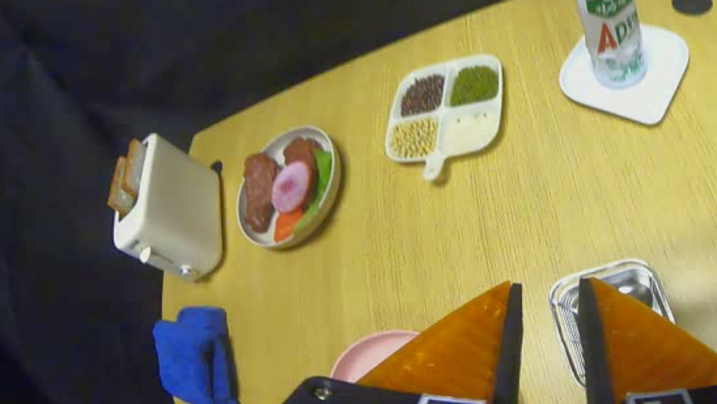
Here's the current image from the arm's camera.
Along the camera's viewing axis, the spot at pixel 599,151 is 14.6 in out.
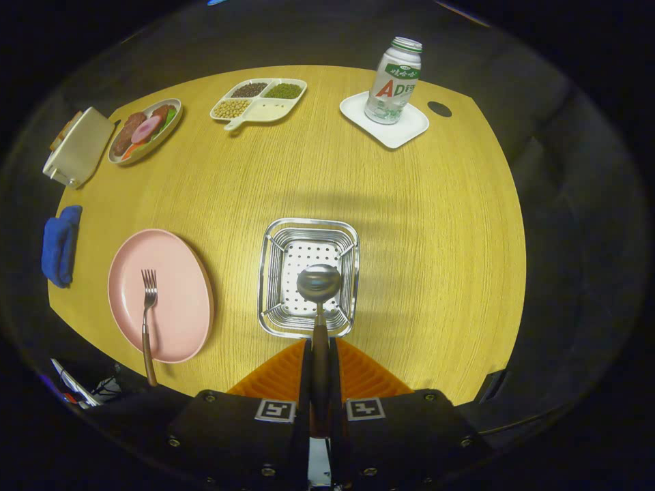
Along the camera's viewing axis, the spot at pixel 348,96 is 13.0 in out.
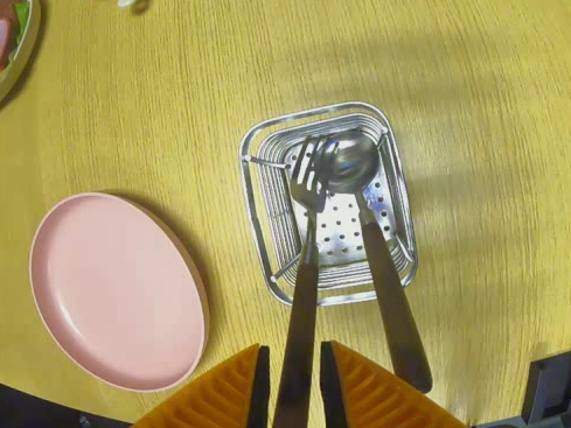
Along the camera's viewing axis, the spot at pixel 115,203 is 11.8 in out.
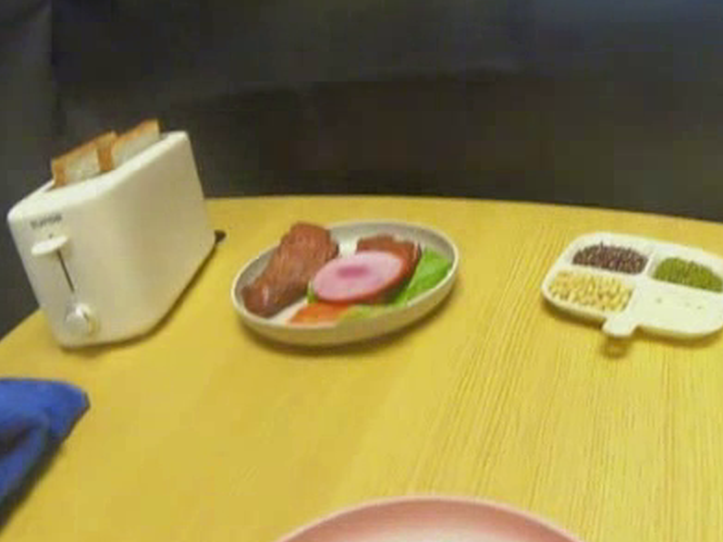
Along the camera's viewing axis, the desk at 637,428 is 12.9 in out.
